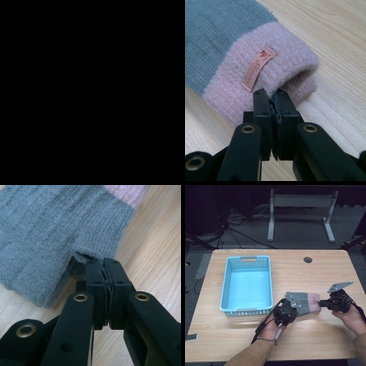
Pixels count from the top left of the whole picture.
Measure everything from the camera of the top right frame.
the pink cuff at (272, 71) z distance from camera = 4.2 inches
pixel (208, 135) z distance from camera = 5.8 inches
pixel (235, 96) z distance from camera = 4.2 inches
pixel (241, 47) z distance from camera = 5.1 inches
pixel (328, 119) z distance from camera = 6.3 inches
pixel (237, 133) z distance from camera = 2.5 inches
